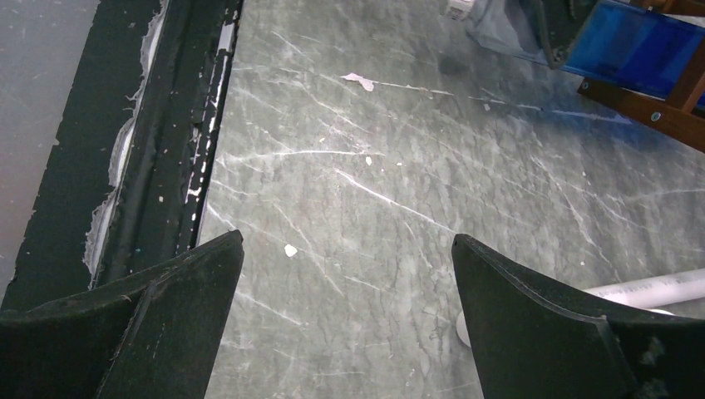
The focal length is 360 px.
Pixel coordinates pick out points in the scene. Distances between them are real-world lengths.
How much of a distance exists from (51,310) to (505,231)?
33.0 centimetres

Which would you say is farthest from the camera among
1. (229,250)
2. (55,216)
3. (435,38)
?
(435,38)

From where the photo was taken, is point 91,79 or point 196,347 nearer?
point 196,347

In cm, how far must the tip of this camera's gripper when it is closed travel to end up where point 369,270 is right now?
16.0

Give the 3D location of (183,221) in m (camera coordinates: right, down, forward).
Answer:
(-0.140, 0.019, 0.286)

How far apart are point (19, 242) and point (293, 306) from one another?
20.3 cm

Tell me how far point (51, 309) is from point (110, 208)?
24.4 centimetres

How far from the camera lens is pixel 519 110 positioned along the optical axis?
0.378 m

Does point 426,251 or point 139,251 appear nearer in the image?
point 139,251

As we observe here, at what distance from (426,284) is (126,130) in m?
0.280

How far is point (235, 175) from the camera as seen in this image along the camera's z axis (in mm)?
305

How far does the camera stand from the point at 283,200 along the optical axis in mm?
306

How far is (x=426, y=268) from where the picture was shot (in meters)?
0.312

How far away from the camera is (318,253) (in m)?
0.299

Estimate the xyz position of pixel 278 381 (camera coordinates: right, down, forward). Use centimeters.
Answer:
(-6.0, 13.7, 26.7)

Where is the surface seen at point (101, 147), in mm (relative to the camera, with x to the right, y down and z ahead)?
(-207, -40, 287)

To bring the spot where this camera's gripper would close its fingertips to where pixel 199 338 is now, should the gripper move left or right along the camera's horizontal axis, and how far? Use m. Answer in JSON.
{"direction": "left", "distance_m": 0.044}

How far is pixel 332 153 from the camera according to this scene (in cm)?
32.6

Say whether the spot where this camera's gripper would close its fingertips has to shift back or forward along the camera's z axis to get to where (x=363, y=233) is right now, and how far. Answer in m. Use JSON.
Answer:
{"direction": "forward", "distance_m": 0.161}

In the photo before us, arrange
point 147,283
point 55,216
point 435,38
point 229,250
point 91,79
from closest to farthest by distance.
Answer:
point 147,283, point 229,250, point 55,216, point 91,79, point 435,38

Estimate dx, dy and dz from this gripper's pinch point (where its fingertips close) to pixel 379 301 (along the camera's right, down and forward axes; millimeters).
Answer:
(23, 67, 148)

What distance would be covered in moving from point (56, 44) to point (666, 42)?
518mm

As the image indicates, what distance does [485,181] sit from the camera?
347mm

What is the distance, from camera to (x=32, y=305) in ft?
0.817

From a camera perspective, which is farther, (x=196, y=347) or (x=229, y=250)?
(x=229, y=250)

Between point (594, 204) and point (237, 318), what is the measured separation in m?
0.353

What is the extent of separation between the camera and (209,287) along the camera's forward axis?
0.119 meters
